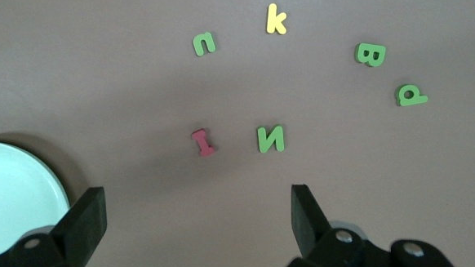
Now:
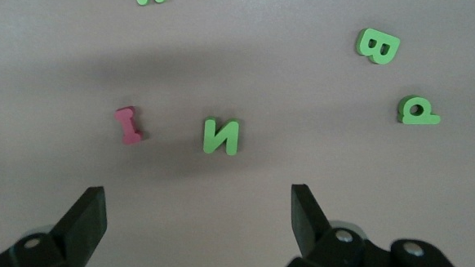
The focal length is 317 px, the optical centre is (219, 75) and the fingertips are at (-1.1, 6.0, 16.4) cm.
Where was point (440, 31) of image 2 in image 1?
[413, 35]
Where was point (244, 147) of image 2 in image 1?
[289, 143]
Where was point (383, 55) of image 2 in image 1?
[375, 59]
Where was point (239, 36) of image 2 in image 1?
[271, 65]
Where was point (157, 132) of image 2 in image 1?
[224, 144]
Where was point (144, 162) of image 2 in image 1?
[218, 167]
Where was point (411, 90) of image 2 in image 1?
[402, 80]
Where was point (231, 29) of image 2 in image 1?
[264, 61]
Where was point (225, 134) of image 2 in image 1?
[274, 136]
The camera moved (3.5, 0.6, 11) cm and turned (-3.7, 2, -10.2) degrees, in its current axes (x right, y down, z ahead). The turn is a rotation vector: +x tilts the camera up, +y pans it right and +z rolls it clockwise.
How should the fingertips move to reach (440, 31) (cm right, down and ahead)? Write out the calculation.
Match in image 1: (413, 35)
Lens distortion: small
With the camera's turn undone = (413, 35) rotated by (3.7, -2, 10.2) degrees = (405, 49)
Shift in x = 405 − 440 = -35 px
Pixels from centre = 405 − 219 = 186 px
Depth = (focal length × move right − pixels from centre × move ahead) / shift = (317 × 3.5 − 186 × 11) / (-35) = (1109.5 − 2046) / (-35) = -936.5 / (-35) = 26.8 cm
Right of the camera ≈ 18.9 cm
Down from the camera ≈ -3.8 cm
Offset = (right, down, depth) − fingertips = (18.9, -3.8, 26.8) − (-1.1, 6.0, 16.4) = (20.0, -9.8, 10.4) cm
If I closed now, would that point be between the fingertips? no
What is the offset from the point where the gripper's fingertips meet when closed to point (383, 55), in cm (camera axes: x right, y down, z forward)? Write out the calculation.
Match in image 1: (375, 59)
Lens distortion: small
With the camera's turn undone = (375, 59) rotated by (3.7, -2, 10.2) degrees = (364, 66)
Shift in x = 364 − 383 = -19 px
Pixels from centre = 364 − 219 = 145 px
Depth = (focal length × move right − pixels from centre × move ahead) / shift = (317 × 3.5 − 145 × 11) / (-19) = (1109.5 − 1595) / (-19) = -485.5 / (-19) = 25.6 cm
Right of the camera = (x − centre x) × depth / focal length = (383 − 219) × 25.6 / 317 = 13.2 cm
Down from the camera = (y − centre y) × depth / focal length = (55 − 75) × 25.6 / 317 = -1.6 cm
Offset = (right, down, depth) − fingertips = (13.2, -1.6, 25.6) − (-1.1, 6.0, 16.4) = (14.3, -7.6, 9.2) cm
If I closed now, would that point be between the fingertips? no
